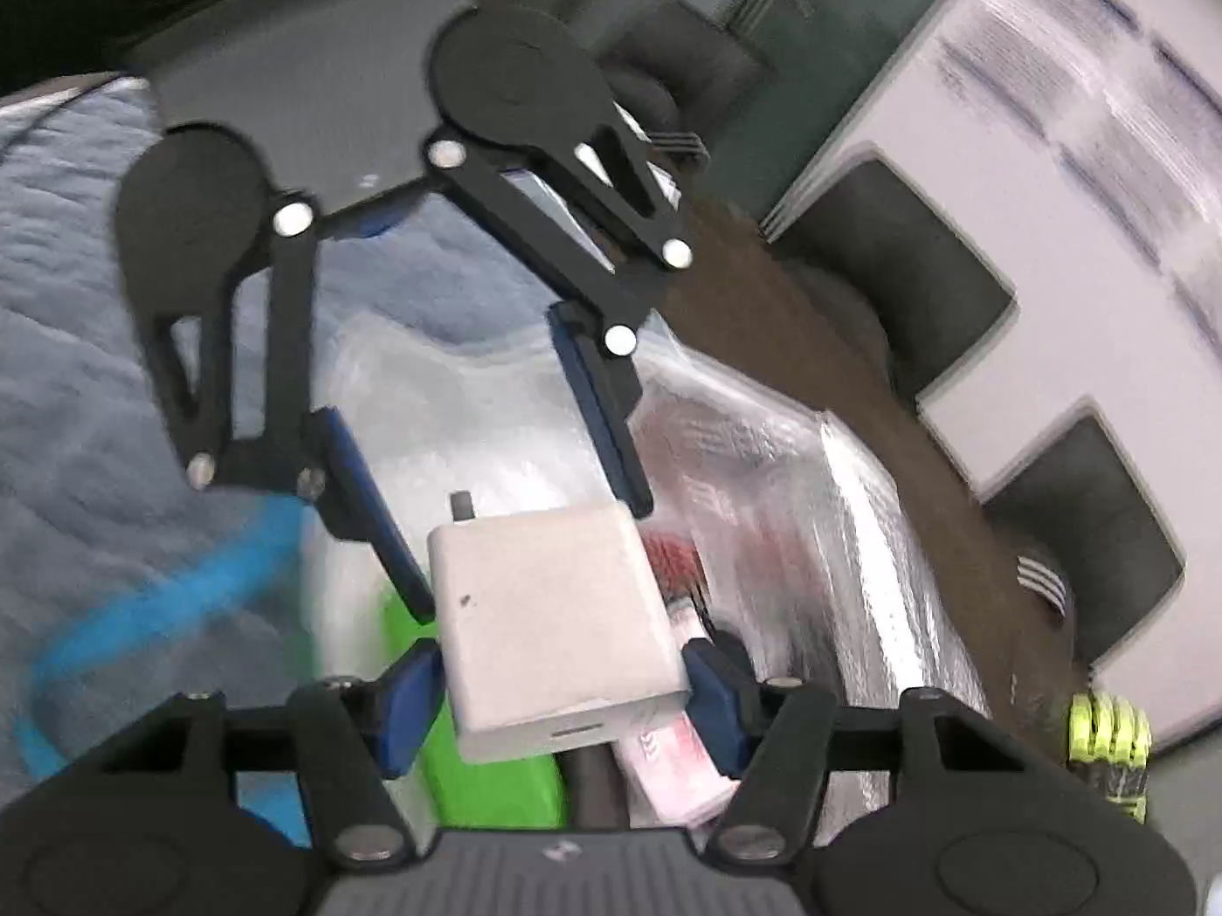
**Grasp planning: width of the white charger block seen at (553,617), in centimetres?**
Roughly 4.5 cm

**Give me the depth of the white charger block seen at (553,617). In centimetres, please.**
Roughly 12.5 cm

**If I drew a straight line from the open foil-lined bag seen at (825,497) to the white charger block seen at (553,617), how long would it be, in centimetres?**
Roughly 28.8 cm

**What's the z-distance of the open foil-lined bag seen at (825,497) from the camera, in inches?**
Roughly 14.3 in

